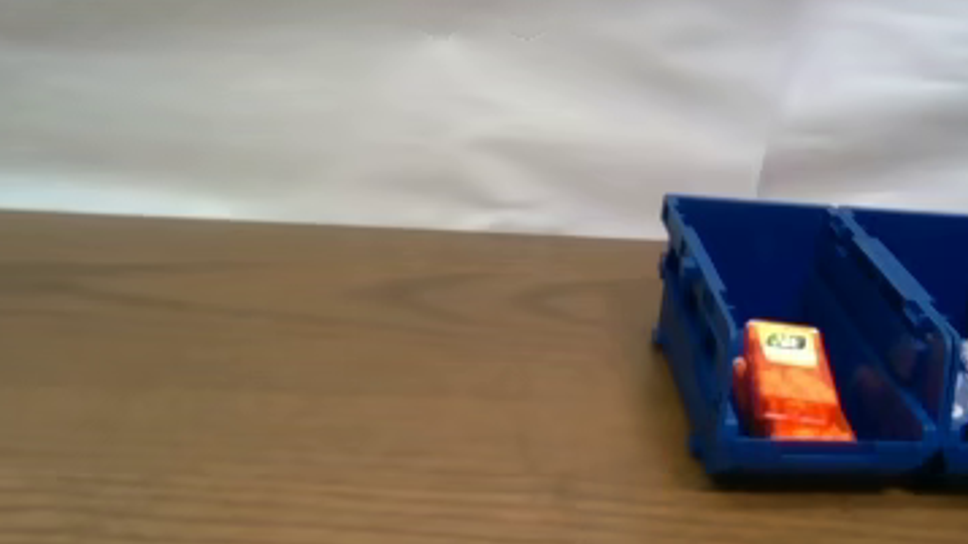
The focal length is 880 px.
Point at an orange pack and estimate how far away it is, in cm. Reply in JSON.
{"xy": [782, 382], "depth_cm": 39.6}
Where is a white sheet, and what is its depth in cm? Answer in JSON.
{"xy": [452, 47], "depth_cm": 55.4}
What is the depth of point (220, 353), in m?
0.460
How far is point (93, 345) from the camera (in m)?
0.455
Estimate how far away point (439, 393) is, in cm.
44.6
